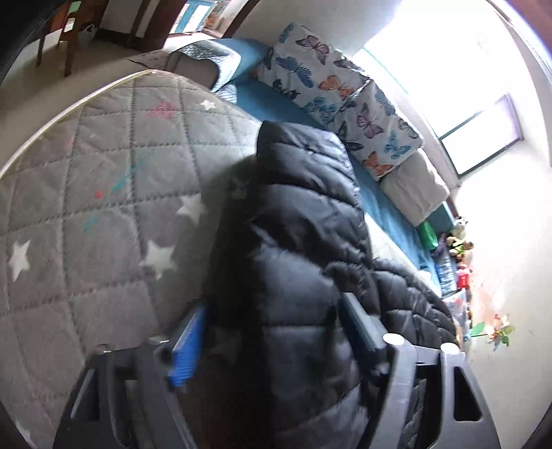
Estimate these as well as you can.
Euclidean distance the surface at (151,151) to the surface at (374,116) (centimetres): 158.2
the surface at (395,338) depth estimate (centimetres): 6.8
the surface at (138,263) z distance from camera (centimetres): 8.2
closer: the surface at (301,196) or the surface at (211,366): surface at (211,366)
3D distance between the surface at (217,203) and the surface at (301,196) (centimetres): 5.0
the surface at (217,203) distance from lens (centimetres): 12.3
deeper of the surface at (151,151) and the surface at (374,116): surface at (374,116)
